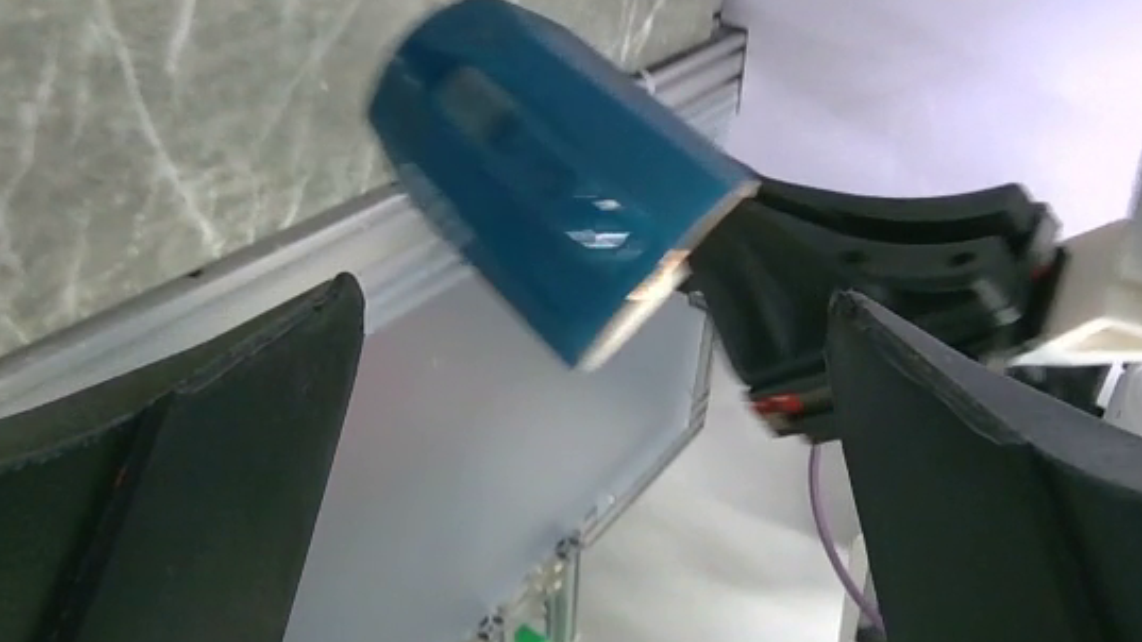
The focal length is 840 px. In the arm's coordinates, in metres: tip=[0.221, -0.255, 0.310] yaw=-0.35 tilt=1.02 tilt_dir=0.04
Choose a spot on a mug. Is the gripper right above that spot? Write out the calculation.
Mug: pixel (556, 173)
Going straight down, the gripper lands: left of the picture
Error right in the picture ≈ 0.059 m
Error up in the picture ≈ -0.019 m
Picture right, in the arm's axes = (cos(yaw), sin(yaw)) = (cos(-0.35), sin(-0.35)) = (0.939, -0.343)
Picture up, in the arm's axes = (-sin(yaw), cos(yaw)) = (0.343, 0.939)
Move = error right · picture right + error up · picture up = 0.059 · (0.939, -0.343) + (-0.019) · (0.343, 0.939) = (0.049, -0.038) m
Target = tip + move = (0.221, -0.255) + (0.049, -0.038) = (0.270, -0.293) m
Distance to move = √(0.049² + (-0.038)²) = 0.062 m
Lined up (within 0.02 m)? 0.062 ≥ 0.02, so no
